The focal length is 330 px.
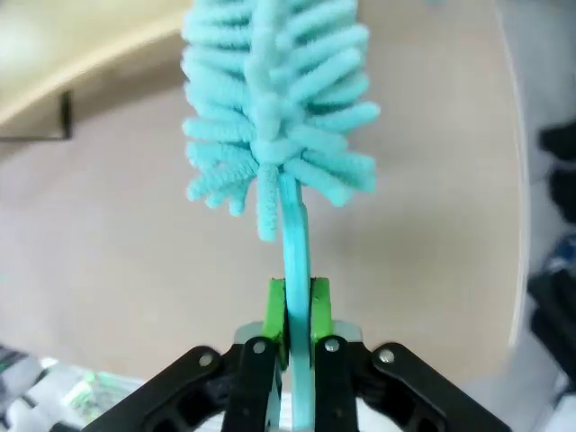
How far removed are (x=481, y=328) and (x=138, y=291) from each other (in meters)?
0.448

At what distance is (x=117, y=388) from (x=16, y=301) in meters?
0.336

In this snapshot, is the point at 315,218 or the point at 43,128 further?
the point at 43,128

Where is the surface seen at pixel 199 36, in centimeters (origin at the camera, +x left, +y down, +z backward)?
(3.9, -8.1, -12.2)

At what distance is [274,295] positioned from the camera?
12.9 cm

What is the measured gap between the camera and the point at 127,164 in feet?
1.243

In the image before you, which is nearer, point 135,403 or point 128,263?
point 135,403

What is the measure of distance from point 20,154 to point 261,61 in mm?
567

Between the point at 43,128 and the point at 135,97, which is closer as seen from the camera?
the point at 135,97

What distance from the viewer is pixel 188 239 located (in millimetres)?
380

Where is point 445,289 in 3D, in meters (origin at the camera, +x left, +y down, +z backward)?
(-0.175, 0.074, -0.326)

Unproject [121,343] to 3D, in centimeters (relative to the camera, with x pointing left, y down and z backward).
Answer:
(26.3, 19.1, -44.5)

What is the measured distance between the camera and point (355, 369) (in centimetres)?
9.8

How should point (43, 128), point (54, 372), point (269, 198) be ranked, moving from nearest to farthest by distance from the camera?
point (269, 198), point (43, 128), point (54, 372)

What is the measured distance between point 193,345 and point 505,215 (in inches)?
16.58

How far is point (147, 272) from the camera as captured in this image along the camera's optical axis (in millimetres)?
404

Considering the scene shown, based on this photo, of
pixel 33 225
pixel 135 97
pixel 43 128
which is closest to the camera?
pixel 135 97

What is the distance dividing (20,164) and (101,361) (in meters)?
0.379

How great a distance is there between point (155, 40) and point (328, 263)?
27.1 cm

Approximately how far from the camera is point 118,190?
39.0 centimetres

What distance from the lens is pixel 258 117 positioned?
0.371 ft

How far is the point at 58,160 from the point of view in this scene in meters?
0.407

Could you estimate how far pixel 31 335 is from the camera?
1.685 feet
